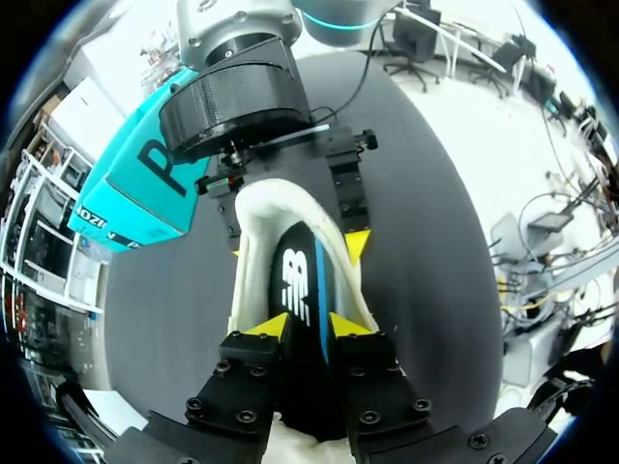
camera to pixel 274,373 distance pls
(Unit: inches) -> 2.6
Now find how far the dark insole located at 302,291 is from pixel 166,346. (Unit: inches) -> 9.3
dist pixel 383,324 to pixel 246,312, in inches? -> 4.8
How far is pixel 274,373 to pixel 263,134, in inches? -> 4.3
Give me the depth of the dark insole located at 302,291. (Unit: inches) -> 5.5
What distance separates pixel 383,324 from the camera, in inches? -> 6.6
